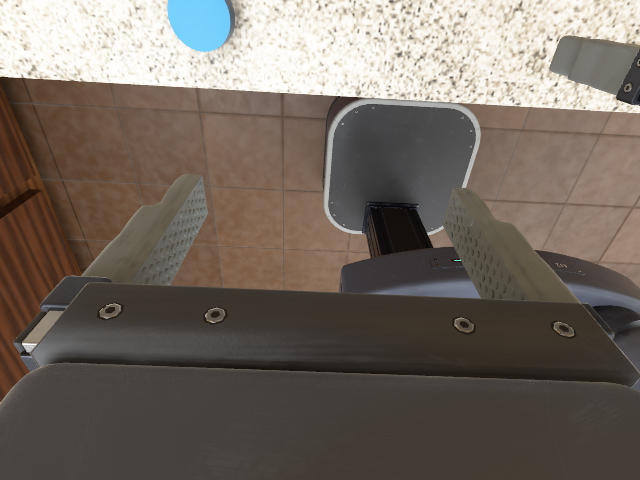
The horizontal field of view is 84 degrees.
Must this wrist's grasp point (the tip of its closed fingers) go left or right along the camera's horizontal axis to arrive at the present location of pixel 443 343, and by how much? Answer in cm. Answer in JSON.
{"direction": "right", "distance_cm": 2.0}

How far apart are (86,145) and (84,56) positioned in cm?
118.2

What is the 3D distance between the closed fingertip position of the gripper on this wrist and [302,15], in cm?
29.5

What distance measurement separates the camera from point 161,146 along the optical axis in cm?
136.8

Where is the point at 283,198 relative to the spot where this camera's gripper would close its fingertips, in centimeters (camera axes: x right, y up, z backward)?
(-15.7, 15.7, -133.4)

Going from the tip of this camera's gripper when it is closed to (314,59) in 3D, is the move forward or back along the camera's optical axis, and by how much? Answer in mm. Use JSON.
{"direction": "forward", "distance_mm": 226}

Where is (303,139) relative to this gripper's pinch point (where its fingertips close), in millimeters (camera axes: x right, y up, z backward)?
(-66, 365, -1191)

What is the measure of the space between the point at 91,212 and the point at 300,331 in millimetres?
1770

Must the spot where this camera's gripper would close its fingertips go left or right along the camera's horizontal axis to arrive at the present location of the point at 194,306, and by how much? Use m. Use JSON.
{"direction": "left", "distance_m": 0.029}

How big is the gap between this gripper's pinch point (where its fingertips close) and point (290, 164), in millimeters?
1285

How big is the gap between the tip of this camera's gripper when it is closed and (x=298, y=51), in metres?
0.291

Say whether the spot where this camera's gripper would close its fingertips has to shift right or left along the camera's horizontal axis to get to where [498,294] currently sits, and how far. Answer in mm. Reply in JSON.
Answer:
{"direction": "right", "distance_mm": 55}

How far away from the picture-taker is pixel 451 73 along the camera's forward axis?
1.303 ft

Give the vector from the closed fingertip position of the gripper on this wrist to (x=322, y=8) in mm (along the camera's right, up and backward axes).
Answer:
(-1, 218, -199)

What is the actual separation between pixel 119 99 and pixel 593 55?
1.441 meters

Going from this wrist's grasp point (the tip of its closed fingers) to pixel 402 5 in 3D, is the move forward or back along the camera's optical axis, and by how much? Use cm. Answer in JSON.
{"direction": "forward", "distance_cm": 19.8}

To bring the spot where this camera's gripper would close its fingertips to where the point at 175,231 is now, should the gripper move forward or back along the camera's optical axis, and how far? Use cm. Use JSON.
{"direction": "back", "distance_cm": 3.5}

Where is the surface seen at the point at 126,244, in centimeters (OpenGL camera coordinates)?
(-6.0, -0.1, -10.9)

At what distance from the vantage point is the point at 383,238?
106.5 centimetres

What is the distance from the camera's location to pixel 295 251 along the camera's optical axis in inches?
65.14
